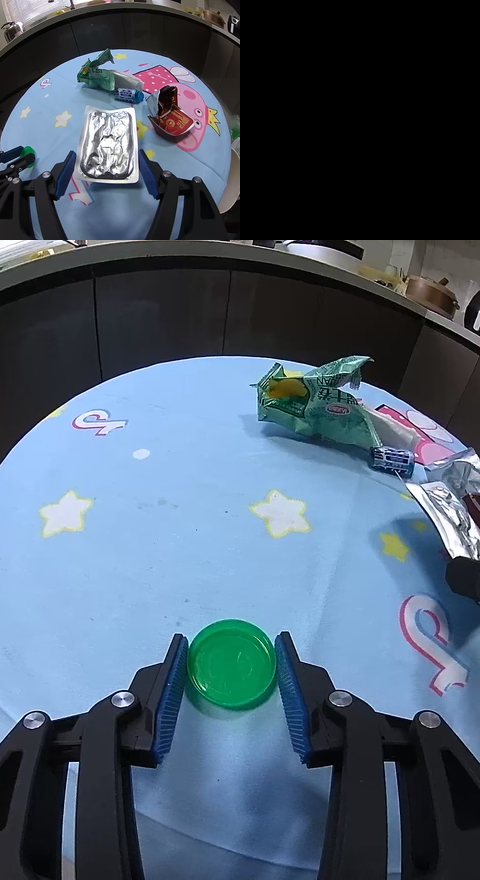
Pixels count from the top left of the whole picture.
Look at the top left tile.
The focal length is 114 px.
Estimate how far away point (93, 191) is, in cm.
12.3
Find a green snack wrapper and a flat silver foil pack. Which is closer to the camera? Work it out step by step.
Green snack wrapper: at (96, 75), depth: about 19.1 cm
Flat silver foil pack: at (109, 142), depth: about 11.9 cm
Depths: 11.9 < 19.1
Closer: flat silver foil pack
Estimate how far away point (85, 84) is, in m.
0.25
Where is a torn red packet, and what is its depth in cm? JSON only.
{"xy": [171, 118], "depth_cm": 15.2}
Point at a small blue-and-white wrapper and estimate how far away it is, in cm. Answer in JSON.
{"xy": [129, 94], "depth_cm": 18.1}
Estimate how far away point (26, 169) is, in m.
0.15
